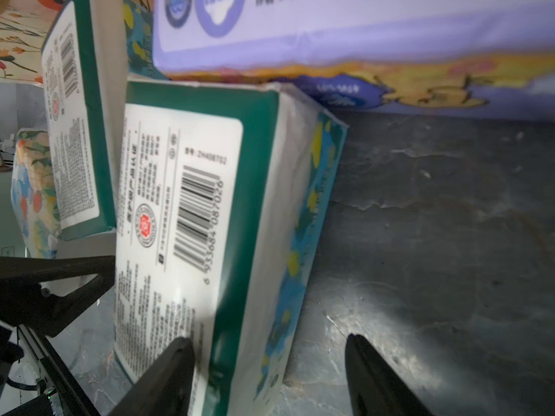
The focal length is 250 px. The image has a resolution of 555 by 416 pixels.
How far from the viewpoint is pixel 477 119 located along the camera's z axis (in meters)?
0.091

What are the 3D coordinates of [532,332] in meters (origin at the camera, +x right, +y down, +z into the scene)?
(0.084, 0.038, 0.087)

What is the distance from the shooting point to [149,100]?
3.90 inches

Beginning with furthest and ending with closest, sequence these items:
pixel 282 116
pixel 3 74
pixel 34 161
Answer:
pixel 3 74 → pixel 34 161 → pixel 282 116

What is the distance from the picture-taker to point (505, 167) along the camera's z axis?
88 mm

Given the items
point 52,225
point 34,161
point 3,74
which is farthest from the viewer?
point 3,74

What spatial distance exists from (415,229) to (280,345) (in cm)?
7.5

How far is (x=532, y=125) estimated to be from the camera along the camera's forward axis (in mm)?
84

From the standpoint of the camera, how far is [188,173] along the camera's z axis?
88 millimetres

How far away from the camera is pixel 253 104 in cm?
7.4

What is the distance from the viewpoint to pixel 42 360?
0.420m

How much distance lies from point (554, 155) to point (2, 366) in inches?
11.15

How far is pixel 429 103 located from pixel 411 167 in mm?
29

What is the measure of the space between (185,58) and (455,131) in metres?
0.101

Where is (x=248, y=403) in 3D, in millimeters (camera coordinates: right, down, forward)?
(-12, 75, 105)

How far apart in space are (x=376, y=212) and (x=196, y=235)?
7.6 cm

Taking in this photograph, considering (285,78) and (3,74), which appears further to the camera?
(3,74)

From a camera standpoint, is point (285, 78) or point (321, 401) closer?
point (285, 78)

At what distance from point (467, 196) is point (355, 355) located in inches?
2.61

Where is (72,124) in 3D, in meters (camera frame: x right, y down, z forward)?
(-0.127, -0.048, 0.151)

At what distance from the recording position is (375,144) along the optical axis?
4.36 inches

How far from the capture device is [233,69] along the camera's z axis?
81mm

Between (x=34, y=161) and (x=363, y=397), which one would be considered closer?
(x=363, y=397)
